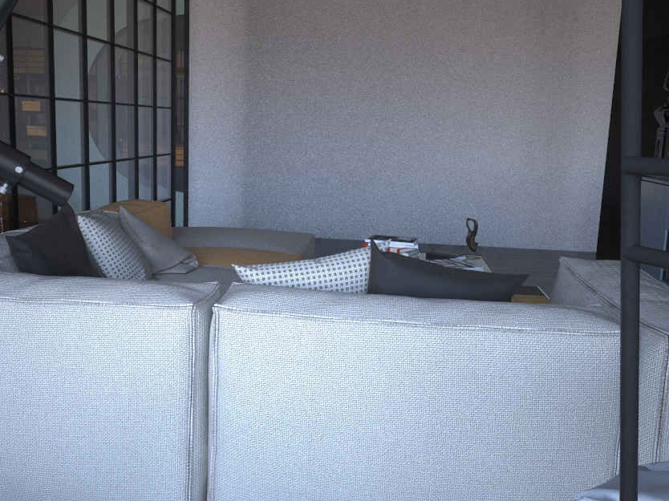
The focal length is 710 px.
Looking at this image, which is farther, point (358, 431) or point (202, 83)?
point (202, 83)

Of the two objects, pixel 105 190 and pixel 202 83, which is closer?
pixel 105 190

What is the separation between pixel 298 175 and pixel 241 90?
974mm

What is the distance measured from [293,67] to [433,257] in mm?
3494

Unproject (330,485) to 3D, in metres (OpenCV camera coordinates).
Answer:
(-0.01, 0.58, 1.76)

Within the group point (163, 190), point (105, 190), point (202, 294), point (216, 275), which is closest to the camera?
point (202, 294)

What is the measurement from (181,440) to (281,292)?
1.51 feet

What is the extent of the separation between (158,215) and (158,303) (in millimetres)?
2179

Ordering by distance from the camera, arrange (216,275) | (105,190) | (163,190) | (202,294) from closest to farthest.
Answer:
(202,294) → (216,275) → (105,190) → (163,190)

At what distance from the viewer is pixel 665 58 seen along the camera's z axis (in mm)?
9358

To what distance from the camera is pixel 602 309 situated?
1895 mm

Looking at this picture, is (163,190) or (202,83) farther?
(202,83)

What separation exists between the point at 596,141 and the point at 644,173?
6650 millimetres

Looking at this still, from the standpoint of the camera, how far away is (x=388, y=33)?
6.61 metres

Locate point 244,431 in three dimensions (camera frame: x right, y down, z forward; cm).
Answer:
(-23, 45, 178)

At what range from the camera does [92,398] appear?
1.78m

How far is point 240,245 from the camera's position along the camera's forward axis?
4.23m

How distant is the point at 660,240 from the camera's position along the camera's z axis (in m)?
4.25

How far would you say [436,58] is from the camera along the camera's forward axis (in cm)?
662

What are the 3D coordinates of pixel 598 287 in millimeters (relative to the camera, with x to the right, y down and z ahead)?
(815, 114, 2230)

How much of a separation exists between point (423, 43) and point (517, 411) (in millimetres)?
5417

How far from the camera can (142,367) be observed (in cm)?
178

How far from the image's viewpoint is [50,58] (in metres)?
3.70
